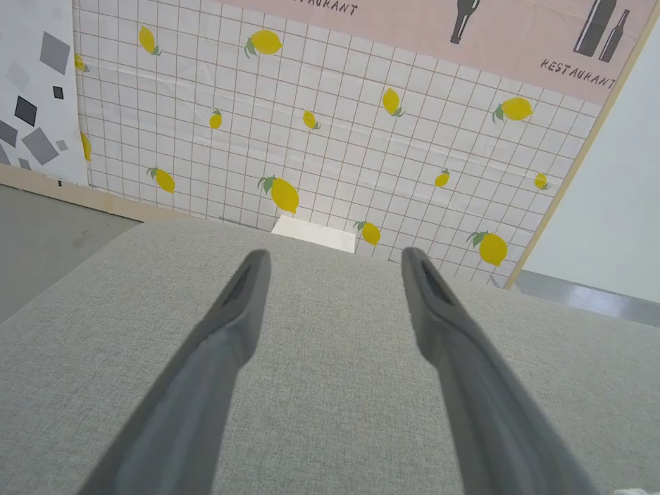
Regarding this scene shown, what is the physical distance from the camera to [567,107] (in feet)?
2.51

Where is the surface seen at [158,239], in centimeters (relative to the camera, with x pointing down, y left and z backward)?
(-1.0, 20.3, -40.2)

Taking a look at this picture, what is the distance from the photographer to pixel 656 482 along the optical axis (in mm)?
244

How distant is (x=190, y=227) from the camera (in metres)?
0.44

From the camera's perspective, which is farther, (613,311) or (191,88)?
(613,311)

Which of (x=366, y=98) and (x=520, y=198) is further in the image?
(x=520, y=198)

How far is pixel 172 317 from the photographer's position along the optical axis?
0.29 meters

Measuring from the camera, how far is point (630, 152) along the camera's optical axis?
95.4 cm

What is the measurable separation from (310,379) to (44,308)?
0.769ft

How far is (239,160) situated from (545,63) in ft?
2.44

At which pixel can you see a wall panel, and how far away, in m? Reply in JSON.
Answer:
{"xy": [330, 134], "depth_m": 0.842}

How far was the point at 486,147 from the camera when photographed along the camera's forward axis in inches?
32.39

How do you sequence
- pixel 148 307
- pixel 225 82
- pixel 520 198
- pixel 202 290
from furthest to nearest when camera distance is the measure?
1. pixel 520 198
2. pixel 225 82
3. pixel 202 290
4. pixel 148 307

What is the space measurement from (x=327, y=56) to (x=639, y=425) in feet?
2.60

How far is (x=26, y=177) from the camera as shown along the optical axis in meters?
0.99

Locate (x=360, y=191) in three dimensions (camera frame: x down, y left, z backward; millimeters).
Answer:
(-148, -79, -907)

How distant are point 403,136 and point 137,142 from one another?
69.6cm

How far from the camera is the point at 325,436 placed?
0.23 metres
